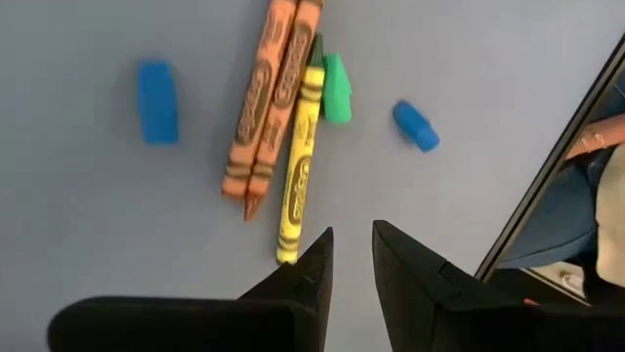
longest extent of the blue stub located at <157, 107> (centimeters) = 2.5
width of the green stub located at <337, 87> in scene (centimeters) = 1.0
the blue stub located at <157, 107> depth estimate (centimeters) = 9.7
the green stub located at <337, 87> size along longest axis (centimeters) = 2.4
